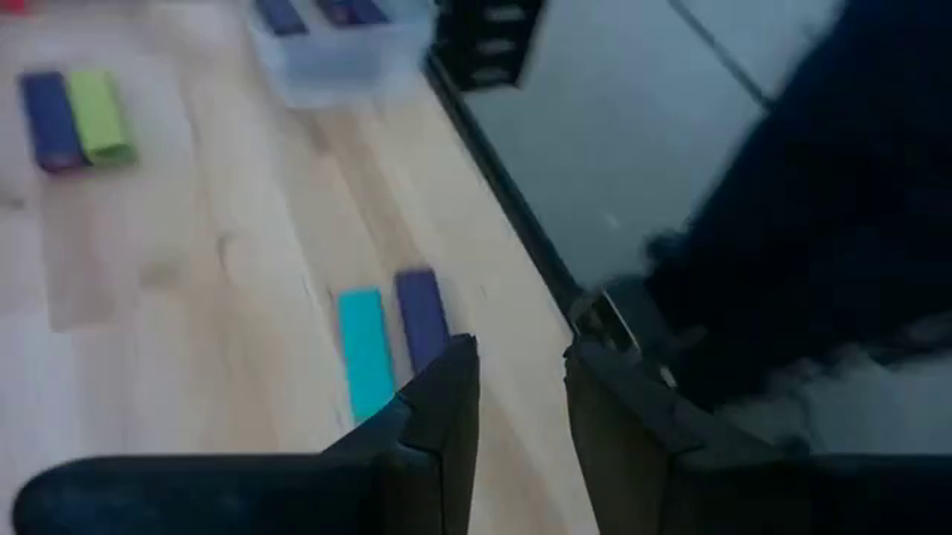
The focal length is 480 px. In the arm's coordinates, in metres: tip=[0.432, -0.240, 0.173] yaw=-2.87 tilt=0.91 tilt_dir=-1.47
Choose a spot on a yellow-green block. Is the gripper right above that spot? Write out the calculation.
Yellow-green block: at (94, 97)
Going straight down, the gripper lands at: (433, 473)
Gap right in the picture ≈ -0.238 m
Gap up in the picture ≈ 0.222 m
Picture right, in the arm's axes = (cos(yaw), sin(yaw)) = (cos(-2.87), sin(-2.87)) = (-0.963, -0.268)
Picture up, in the arm's axes = (-sin(yaw), cos(yaw)) = (0.268, -0.963)
Move = gap right × picture right + gap up × picture up = -0.238 × (-0.963, -0.268) + 0.222 × (0.268, -0.963) = (0.289, -0.150) m
Goal = tip + move = (0.432, -0.240) + (0.289, -0.150) = (0.721, -0.390) m
Distance to move = √(0.289² + (-0.150)²) = 0.326 m
Lined up (within 0.02 m)? 0.326 ≥ 0.02, so no
